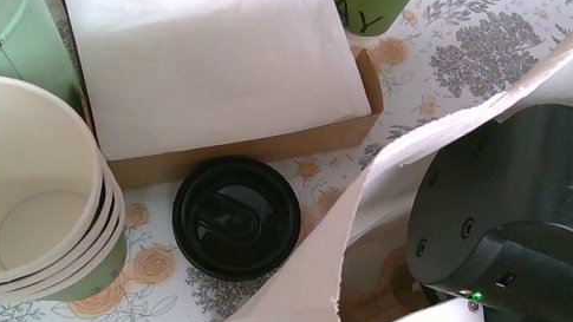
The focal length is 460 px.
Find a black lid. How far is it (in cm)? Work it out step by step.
Location: (236, 215)
Edges: (173, 218), (299, 218)
Size in the image = 299 - 173 = 126 px
Actual size ≈ 8.9 cm
Distance = focal length · actual size / size in the image = 460 · 8.9 / 126 = 32.5 cm
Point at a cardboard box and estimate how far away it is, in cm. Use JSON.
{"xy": [135, 172], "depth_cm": 32.0}
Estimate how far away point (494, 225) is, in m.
0.12
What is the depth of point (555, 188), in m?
0.11
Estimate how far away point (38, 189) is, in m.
0.27
